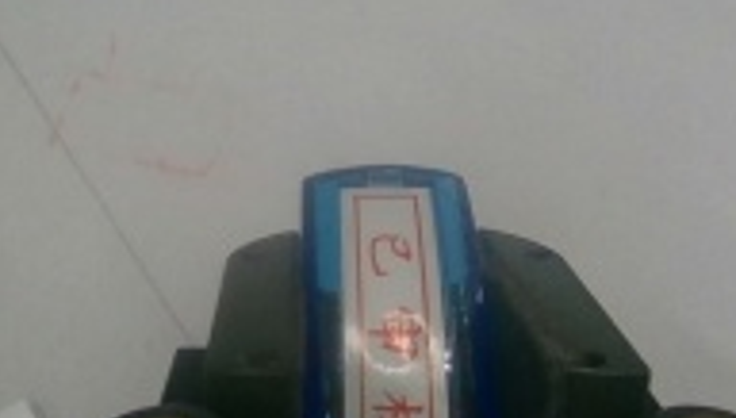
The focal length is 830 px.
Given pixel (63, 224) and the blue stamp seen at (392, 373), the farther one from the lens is pixel (63, 224).
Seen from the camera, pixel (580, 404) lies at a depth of 3.0 inches.
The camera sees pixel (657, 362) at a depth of 6.8 inches.
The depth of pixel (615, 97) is 8.1 inches.
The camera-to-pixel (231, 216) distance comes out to 7.5 inches.
